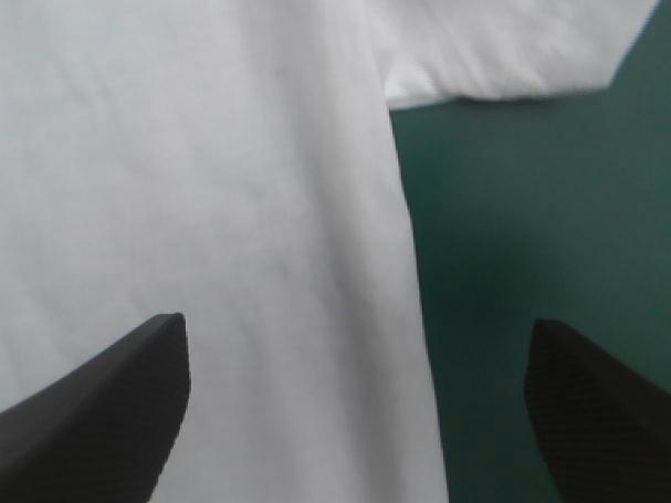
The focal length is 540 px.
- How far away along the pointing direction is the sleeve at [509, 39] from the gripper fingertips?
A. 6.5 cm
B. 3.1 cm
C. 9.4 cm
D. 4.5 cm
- A.
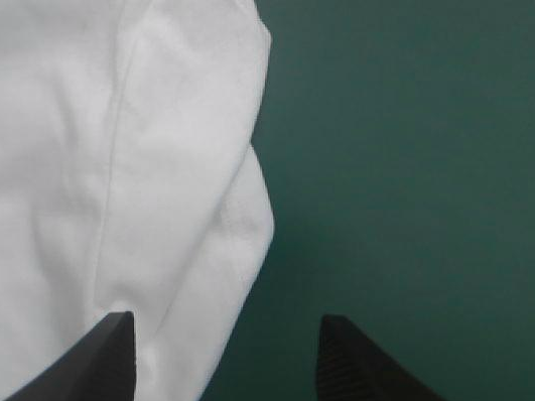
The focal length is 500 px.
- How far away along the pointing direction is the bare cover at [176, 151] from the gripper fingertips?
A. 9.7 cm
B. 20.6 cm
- A.
